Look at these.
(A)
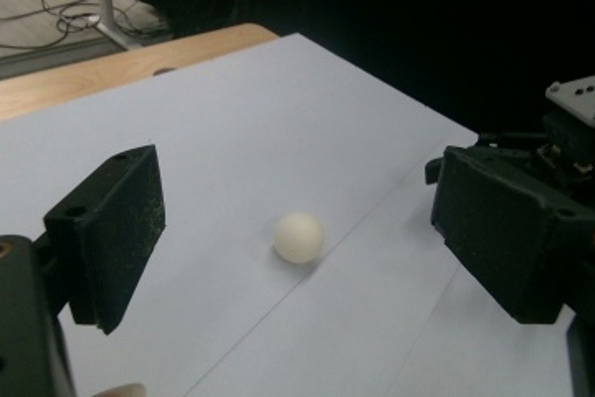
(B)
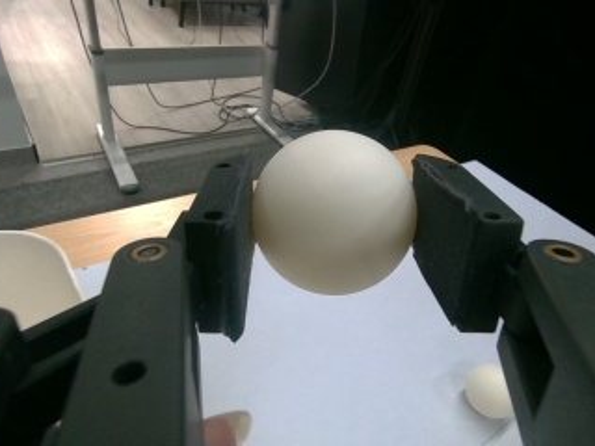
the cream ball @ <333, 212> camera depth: 4.0 inches
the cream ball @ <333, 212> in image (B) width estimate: 1.7 inches
